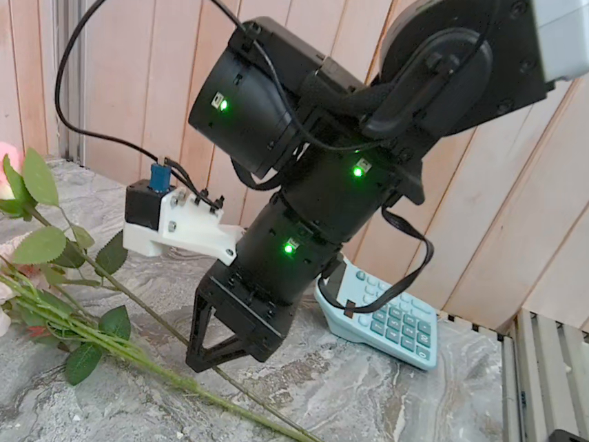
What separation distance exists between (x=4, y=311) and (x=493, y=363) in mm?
509

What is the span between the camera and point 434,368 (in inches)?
19.81

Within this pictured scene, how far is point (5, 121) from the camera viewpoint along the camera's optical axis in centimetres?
62.7

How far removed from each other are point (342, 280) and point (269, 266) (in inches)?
9.83

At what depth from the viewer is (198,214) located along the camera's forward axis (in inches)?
13.22

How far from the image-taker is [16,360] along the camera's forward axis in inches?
14.00

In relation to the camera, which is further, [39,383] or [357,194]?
[39,383]

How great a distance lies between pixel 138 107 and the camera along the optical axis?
71.9 centimetres

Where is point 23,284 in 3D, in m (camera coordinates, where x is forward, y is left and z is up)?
(0.358, 0.233, -0.048)

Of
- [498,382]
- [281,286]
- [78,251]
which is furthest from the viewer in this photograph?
[498,382]

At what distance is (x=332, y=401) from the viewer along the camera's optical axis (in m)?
0.432

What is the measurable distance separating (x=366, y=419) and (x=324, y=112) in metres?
0.271

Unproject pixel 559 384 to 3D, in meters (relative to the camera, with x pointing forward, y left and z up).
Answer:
(0.552, -0.270, -0.167)

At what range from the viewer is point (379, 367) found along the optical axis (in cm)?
49.2

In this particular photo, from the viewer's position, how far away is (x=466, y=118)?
273mm

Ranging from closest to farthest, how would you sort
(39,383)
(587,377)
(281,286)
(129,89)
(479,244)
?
(281,286) → (39,383) → (587,377) → (479,244) → (129,89)

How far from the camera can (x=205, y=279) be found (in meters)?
0.324

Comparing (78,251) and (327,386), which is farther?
(327,386)

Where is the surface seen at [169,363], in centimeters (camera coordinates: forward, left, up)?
(41.0, 11.7, -12.5)

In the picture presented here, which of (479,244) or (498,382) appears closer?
(498,382)

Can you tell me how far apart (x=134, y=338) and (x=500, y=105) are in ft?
1.086

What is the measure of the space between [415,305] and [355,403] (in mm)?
170

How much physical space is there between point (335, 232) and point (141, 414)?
21.0cm
